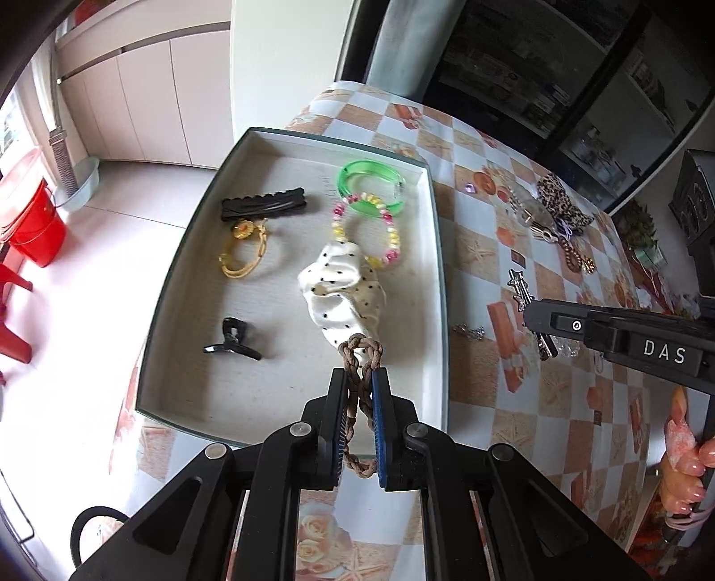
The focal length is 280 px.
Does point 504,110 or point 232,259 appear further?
point 504,110

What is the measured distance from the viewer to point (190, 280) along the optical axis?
0.606 ft

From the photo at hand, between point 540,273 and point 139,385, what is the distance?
1.384ft

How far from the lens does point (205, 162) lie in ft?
2.66

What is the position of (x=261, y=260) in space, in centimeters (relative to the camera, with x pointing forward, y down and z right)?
(21.3, -3.6, -8.1)

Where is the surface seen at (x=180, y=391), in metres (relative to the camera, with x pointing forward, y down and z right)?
(0.160, 0.061, -0.129)

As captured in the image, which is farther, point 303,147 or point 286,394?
point 303,147

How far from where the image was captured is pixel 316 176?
10.45 inches

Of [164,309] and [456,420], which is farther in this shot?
[456,420]

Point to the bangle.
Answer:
(370, 185)

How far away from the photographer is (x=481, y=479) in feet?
0.20

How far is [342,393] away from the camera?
101mm

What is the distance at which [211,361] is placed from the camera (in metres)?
0.17

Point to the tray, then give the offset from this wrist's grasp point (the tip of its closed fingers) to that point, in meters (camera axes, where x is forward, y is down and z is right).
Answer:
(179, 285), offset (0.041, -0.049, -0.133)

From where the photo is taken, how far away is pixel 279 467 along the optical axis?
0.06 m

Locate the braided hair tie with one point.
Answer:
(361, 380)

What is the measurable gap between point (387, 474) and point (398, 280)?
18.8 centimetres

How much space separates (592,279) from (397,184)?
0.36 meters

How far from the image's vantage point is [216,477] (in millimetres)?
54

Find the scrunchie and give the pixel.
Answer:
(342, 292)

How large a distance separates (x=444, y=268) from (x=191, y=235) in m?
0.23
